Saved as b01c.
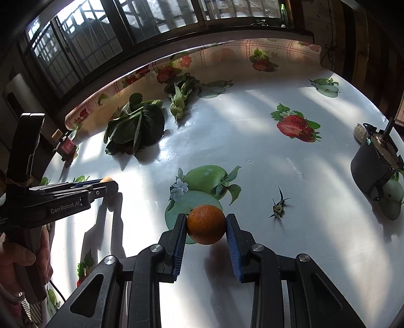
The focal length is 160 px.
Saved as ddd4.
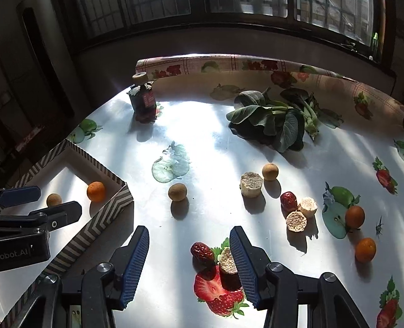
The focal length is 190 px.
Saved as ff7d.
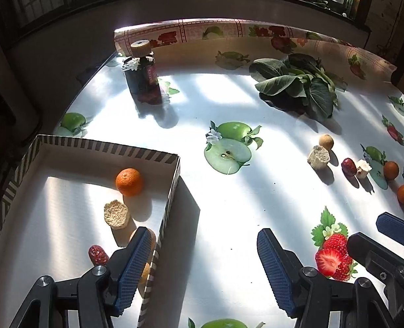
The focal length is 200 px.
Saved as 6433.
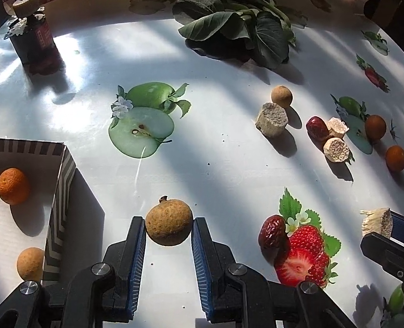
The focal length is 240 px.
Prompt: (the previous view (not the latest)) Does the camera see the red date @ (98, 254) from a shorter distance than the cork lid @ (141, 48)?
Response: yes

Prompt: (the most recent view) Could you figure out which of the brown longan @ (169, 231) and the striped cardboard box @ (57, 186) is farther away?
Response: striped cardboard box

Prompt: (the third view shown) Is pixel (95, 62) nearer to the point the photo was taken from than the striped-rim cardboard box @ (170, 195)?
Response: no

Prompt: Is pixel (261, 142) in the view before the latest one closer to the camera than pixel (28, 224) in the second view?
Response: no

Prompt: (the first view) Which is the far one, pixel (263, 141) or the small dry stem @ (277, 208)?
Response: pixel (263, 141)

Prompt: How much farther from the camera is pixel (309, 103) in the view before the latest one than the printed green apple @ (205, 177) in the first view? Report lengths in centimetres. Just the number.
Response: 15.4

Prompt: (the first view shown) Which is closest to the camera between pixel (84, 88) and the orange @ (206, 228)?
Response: orange @ (206, 228)

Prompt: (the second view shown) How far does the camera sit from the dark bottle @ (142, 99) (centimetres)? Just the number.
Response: 39.3

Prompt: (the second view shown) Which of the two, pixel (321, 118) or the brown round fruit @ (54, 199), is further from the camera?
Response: pixel (321, 118)

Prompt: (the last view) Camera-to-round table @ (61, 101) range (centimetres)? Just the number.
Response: 21.8

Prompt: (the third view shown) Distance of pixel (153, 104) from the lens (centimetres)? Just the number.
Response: 32.1

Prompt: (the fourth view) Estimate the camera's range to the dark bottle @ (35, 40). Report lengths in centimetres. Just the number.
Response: 21.8

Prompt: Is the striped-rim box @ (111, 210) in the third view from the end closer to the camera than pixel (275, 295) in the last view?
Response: no

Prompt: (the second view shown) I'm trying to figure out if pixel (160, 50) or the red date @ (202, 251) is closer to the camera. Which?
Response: red date @ (202, 251)

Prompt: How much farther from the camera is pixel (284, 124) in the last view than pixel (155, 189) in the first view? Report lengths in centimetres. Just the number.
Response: 3.4

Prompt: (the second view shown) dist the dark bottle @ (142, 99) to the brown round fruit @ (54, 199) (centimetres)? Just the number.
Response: 27.7

